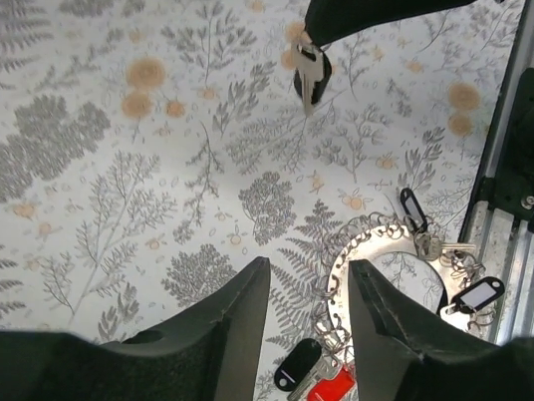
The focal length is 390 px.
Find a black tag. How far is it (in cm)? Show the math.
Position in the image: (306, 353)
Endpoints: (278, 388), (316, 341)
Size in the image = √((316 − 278)² + (388 − 341)²) = 60 px
True size ≈ 4.9 cm
Distance = focal length × true size / size in the image = 390 × 4.9 / 60 = 31.9 cm
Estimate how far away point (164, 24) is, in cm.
43.6
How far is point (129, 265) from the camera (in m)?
0.338
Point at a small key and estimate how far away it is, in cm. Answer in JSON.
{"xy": [326, 368], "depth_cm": 32.5}
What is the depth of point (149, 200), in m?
0.361
